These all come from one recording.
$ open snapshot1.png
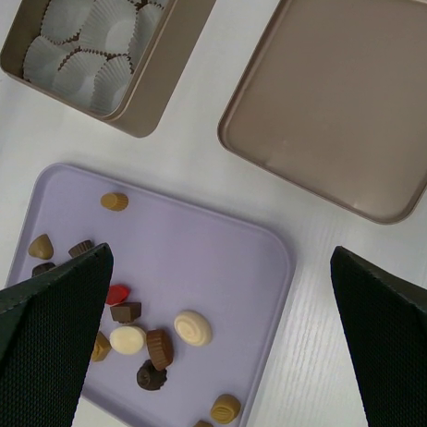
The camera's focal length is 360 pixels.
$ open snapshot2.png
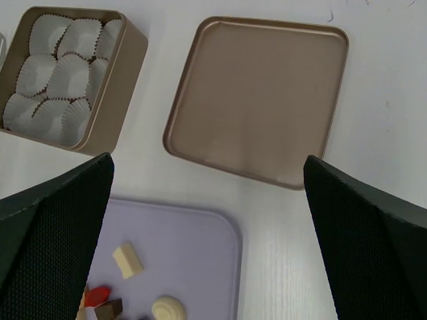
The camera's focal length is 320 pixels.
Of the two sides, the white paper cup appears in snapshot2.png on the left.
